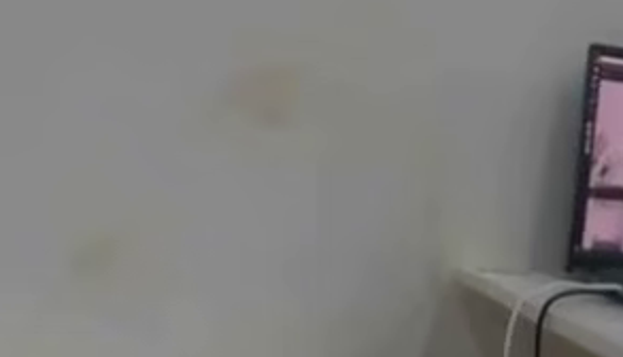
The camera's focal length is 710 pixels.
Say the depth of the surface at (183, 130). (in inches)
28.9in
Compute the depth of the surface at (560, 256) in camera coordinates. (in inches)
33.9in
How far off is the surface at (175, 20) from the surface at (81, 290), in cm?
29.7cm
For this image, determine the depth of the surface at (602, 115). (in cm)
81.4cm
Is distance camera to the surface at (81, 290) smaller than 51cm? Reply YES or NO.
NO
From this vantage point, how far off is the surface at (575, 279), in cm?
79.0cm
